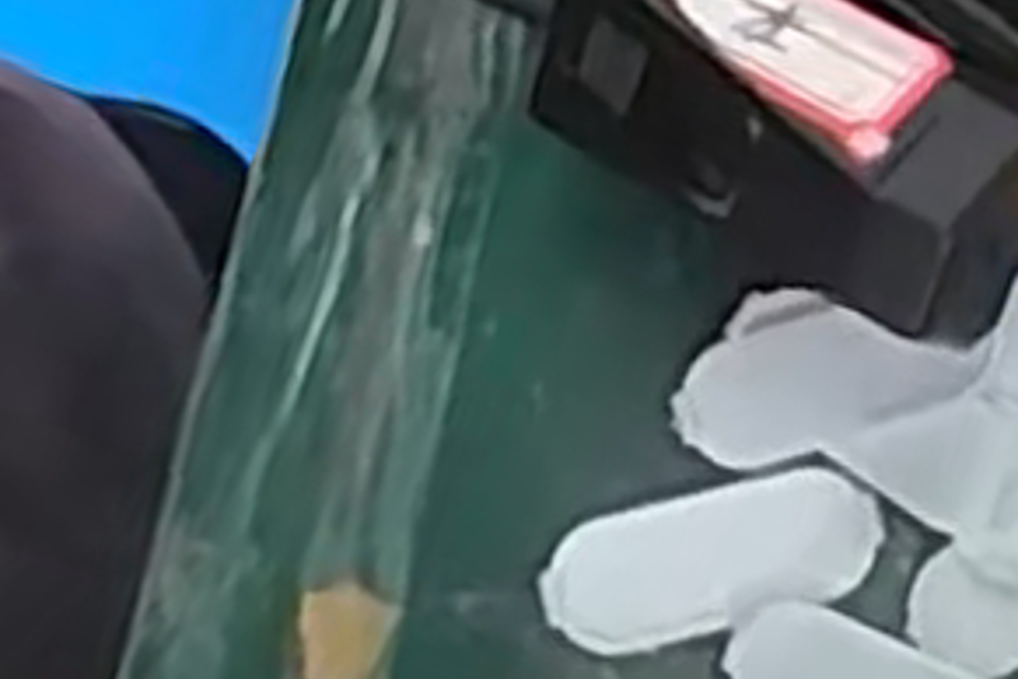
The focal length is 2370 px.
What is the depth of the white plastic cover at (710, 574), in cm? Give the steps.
Endpoints: (541, 605), (882, 516)
True size ≈ 5.2 cm
Apparent size = √((882 - 541)² + (605 - 516)²) = 352 px
Distance from the camera = focal length · true size / apparent size = 2370 · 5.2 / 352 = 35.0 cm
